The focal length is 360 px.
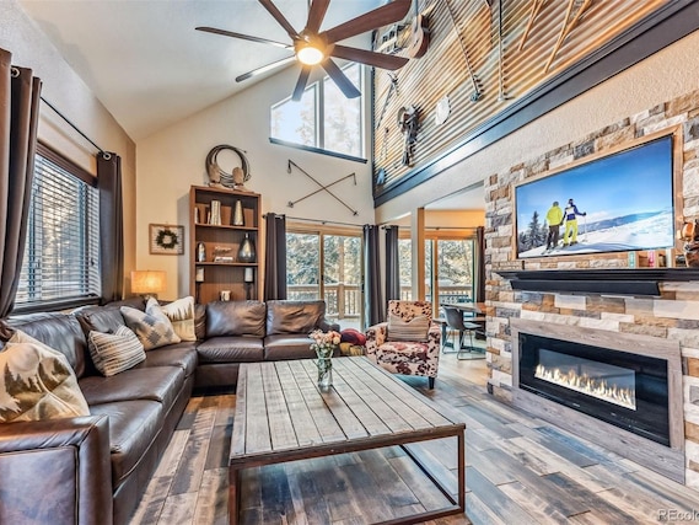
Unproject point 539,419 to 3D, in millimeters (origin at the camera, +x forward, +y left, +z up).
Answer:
(2993, -1572, -1301)

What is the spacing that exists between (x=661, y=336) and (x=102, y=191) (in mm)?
4987

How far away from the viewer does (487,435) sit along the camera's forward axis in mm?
2695

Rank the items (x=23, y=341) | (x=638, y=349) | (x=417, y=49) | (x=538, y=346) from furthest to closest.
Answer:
(x=417, y=49) > (x=538, y=346) > (x=638, y=349) > (x=23, y=341)

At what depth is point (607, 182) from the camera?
2.49 m

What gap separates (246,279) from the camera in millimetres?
5172

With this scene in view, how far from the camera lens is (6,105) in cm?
200

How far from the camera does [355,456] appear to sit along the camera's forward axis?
239 cm

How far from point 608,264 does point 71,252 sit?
457 centimetres

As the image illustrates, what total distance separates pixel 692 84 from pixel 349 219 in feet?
15.9

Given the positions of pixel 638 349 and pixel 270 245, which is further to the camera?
pixel 270 245

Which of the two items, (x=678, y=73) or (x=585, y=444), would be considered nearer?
(x=678, y=73)

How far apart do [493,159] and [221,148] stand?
3.74m

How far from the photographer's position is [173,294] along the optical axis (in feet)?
16.2

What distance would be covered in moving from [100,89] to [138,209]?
5.39 ft

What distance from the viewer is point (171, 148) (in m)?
4.99

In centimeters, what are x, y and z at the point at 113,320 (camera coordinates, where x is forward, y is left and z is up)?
(312, 207, -51)

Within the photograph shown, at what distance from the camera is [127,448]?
1.61 m

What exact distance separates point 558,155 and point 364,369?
2298 millimetres

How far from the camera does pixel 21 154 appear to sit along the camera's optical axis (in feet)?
6.93

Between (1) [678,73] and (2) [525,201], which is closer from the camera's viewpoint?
(1) [678,73]

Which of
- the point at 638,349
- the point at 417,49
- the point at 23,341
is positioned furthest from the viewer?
the point at 417,49

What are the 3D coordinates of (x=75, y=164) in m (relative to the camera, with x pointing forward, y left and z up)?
(3.33, 2.58, 0.92)
